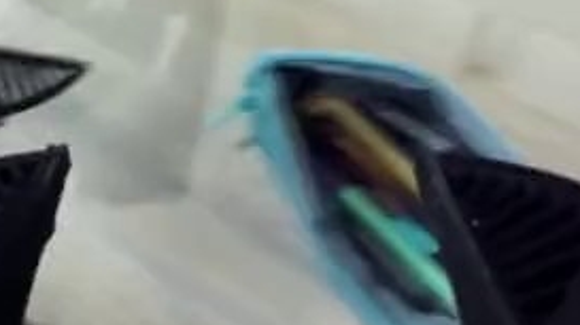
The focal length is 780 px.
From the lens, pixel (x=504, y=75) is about 48 cm away.
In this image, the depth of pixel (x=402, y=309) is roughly 42 cm.
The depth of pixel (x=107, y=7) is 58 cm.
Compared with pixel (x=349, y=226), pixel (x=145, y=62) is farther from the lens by 10 cm.
